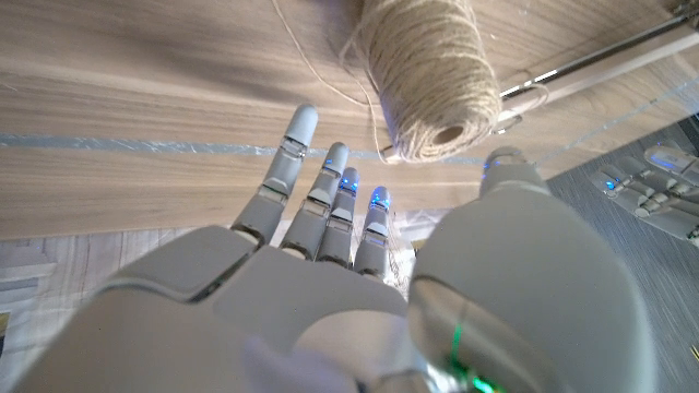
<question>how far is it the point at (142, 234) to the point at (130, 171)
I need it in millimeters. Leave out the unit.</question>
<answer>208</answer>
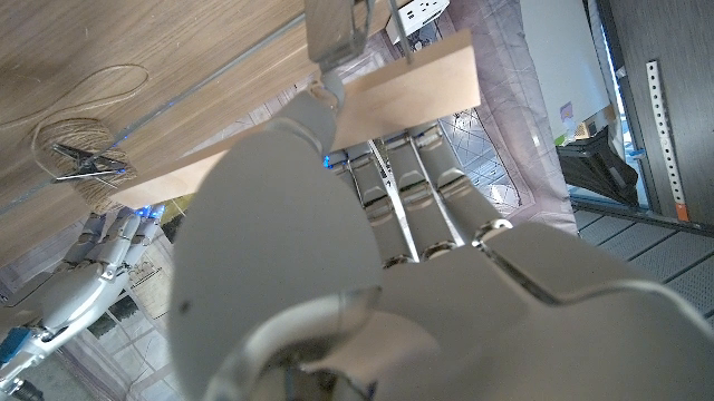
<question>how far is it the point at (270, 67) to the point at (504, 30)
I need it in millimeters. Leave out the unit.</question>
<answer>611</answer>
